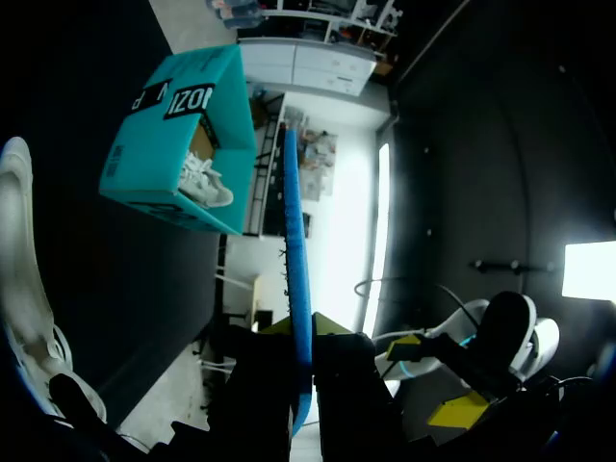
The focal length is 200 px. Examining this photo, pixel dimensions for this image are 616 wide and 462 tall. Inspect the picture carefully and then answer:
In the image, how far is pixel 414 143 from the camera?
119.47 inches

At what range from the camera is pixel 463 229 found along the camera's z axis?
213.7 cm

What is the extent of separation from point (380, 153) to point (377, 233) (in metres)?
1.35

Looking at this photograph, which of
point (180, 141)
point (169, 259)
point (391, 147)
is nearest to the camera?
point (180, 141)

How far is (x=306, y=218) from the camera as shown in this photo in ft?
9.21

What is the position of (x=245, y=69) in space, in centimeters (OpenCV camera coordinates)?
(-93.9, -246.9, 213.5)

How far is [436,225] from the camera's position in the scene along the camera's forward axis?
268.6 cm

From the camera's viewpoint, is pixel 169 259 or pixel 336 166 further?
pixel 336 166

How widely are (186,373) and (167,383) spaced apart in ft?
1.56

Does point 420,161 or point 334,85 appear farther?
point 420,161

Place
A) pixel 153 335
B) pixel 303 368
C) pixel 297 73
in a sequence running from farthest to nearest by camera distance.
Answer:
pixel 297 73 > pixel 153 335 > pixel 303 368

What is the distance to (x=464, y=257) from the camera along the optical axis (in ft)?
6.81

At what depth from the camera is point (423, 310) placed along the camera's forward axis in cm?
269.9

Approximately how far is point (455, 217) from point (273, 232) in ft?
8.35

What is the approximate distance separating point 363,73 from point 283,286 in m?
3.40

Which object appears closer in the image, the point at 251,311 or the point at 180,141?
the point at 180,141

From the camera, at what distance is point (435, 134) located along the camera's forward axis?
8.650ft

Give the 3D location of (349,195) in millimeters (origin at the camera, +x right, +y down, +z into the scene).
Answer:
(670, -683, 3295)

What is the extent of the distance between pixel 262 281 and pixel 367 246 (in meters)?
1.79

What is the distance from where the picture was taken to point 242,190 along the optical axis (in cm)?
57.9

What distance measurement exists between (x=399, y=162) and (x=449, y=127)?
42.78 inches

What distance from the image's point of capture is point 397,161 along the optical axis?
298.4 centimetres

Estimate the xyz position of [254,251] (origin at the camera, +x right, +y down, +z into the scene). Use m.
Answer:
(-0.827, 0.223, 2.980)
